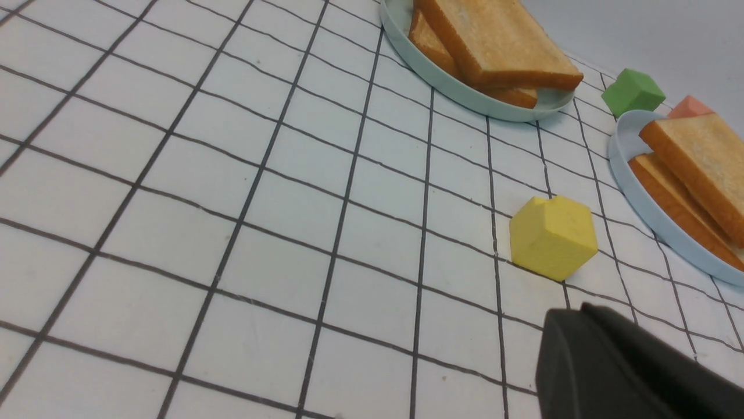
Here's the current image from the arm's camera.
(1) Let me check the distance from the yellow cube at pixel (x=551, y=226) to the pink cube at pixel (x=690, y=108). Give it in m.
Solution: The yellow cube at pixel (x=551, y=226) and the pink cube at pixel (x=690, y=108) are 0.323 m apart.
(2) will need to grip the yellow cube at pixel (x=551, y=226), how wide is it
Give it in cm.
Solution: The width of the yellow cube at pixel (x=551, y=226) is 4.7 cm.
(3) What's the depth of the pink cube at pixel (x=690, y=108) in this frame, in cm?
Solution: The pink cube at pixel (x=690, y=108) has a depth from the camera of 51.1 cm.
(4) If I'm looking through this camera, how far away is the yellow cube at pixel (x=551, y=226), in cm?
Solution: Relative to the camera, the yellow cube at pixel (x=551, y=226) sits at a depth of 29.0 cm.
